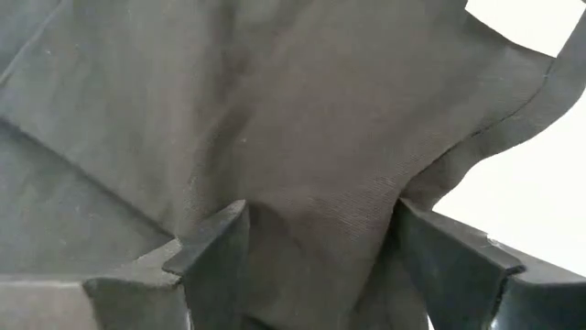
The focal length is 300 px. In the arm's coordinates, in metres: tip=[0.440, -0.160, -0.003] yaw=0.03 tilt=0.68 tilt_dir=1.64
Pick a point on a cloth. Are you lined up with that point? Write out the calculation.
Cloth: pixel (318, 108)
Where the gripper would land if lowered vertically: (322, 221)
Gap right in the image ≈ 0.000 m
Gap up in the image ≈ 0.048 m
Image right, in the arm's axes = (cos(yaw), sin(yaw)) = (cos(0.03), sin(0.03)) = (1.000, 0.030)
Image up, in the arm's axes = (-sin(yaw), cos(yaw)) = (-0.030, 1.000)
Move = gap right · image right + gap up · image up = 0.000 · (1.000, 0.030) + 0.048 · (-0.030, 1.000) = (-0.001, 0.048) m
Target = tip + move = (0.440, -0.160) + (-0.001, 0.048) = (0.439, -0.112) m
Distance to move = √((-0.001)² + 0.048²) = 0.048 m
Lined up (within 0.02 m)? 0.048 ≥ 0.02, so no
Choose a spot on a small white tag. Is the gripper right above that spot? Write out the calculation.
Small white tag: pixel (536, 23)
Where the gripper would land if lowered vertically: (322, 221)
Gap right in the image ≈ 0.097 m
Gap up in the image ≈ 0.084 m
Image right, in the arm's axes = (cos(yaw), sin(yaw)) = (cos(0.03), sin(0.03)) = (1.000, 0.030)
Image up, in the arm's axes = (-sin(yaw), cos(yaw)) = (-0.030, 1.000)
Move = gap right · image right + gap up · image up = 0.097 · (1.000, 0.030) + 0.084 · (-0.030, 1.000) = (0.094, 0.087) m
Target = tip + move = (0.440, -0.160) + (0.094, 0.087) = (0.534, -0.073) m
Distance to move = √(0.094² + 0.087²) = 0.128 m
Lined up (within 0.02 m)? 0.128 ≥ 0.02, so no
